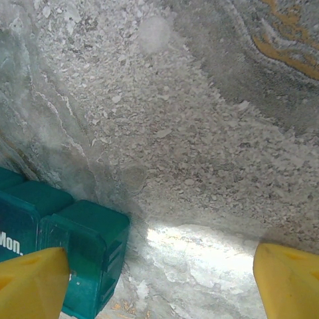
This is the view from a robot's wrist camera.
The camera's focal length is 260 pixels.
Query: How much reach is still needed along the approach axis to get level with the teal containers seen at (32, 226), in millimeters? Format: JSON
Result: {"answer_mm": 9}
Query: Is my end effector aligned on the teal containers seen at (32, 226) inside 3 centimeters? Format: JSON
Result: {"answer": false}
